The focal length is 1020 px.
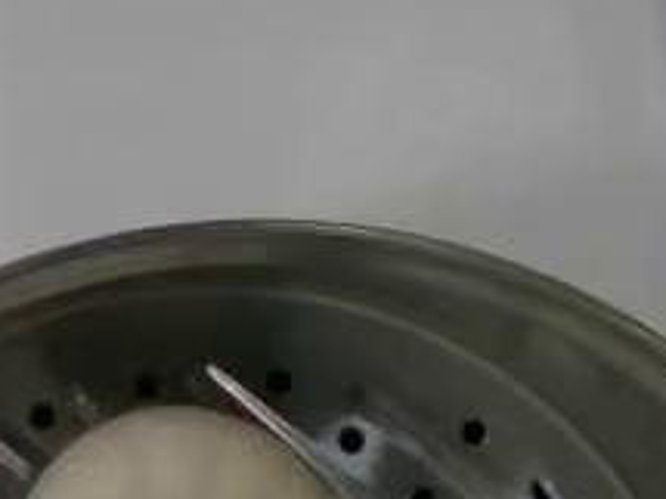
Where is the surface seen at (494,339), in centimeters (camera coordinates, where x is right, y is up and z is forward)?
(3.7, -2.2, 25.5)

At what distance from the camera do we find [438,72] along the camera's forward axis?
46.0cm

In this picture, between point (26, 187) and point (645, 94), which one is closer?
point (26, 187)

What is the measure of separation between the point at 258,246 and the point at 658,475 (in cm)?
12.7

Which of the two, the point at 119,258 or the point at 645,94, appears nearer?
the point at 119,258

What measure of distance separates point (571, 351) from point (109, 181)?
0.770 ft

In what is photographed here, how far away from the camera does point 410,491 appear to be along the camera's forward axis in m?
0.270

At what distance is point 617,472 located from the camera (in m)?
0.276

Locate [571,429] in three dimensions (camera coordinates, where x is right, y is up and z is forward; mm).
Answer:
(60, -47, 275)

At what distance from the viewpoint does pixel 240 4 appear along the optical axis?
0.440 meters

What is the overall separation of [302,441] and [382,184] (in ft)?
0.654

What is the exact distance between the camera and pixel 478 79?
465 mm

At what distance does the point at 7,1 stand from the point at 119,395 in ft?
0.742

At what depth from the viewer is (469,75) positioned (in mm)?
464

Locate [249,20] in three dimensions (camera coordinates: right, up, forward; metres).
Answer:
(-0.037, 0.095, 0.440)

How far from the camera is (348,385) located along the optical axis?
0.883 ft

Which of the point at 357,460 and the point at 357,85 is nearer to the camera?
the point at 357,460

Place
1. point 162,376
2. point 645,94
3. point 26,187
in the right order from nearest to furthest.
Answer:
point 162,376 → point 26,187 → point 645,94

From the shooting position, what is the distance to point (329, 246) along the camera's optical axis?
0.204 meters

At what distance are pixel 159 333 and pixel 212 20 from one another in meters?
0.214

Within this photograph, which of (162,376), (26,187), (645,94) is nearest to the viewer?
(162,376)

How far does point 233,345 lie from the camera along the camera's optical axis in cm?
26.2

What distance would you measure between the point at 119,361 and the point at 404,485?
82 millimetres
